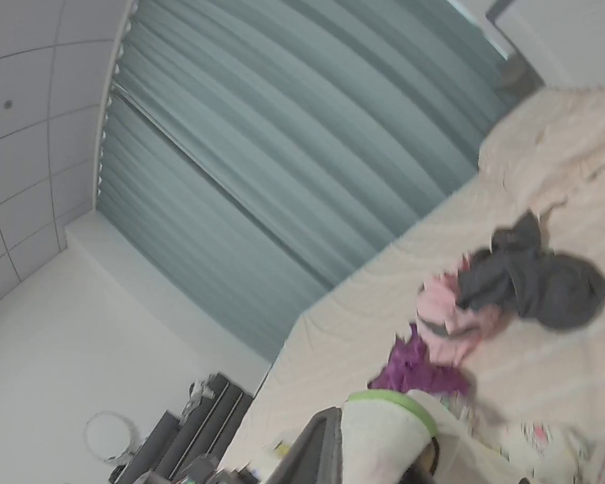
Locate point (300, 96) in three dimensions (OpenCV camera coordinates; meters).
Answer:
(-0.027, -0.818, 1.461)

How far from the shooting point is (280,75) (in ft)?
4.74

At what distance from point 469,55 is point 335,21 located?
70.0 cm

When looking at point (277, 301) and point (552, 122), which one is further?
point (277, 301)

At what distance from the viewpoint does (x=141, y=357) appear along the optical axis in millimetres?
2601

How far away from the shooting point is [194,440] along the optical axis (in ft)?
6.88

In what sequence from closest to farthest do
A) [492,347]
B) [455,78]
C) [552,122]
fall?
[492,347] < [552,122] < [455,78]

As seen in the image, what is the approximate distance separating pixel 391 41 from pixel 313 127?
2.047ft

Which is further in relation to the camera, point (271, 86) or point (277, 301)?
point (277, 301)

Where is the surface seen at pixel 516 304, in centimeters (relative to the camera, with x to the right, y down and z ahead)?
(33.0, 9.1, 33.5)

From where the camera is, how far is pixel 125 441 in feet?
6.60

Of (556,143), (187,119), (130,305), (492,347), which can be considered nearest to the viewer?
(492,347)

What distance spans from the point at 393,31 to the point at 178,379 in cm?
345.5

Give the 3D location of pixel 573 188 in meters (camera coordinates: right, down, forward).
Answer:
(0.611, -0.142, 0.437)

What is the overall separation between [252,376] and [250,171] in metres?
2.17

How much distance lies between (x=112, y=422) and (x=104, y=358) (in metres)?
0.66

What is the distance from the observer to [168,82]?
1.75 metres

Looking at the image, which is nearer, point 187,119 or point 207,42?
point 207,42

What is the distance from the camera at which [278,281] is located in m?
2.21

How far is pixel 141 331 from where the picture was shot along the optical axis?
2.75m

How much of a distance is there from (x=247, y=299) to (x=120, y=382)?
1.65m

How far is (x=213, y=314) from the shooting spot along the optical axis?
2890 mm

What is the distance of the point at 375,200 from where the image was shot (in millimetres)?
1569
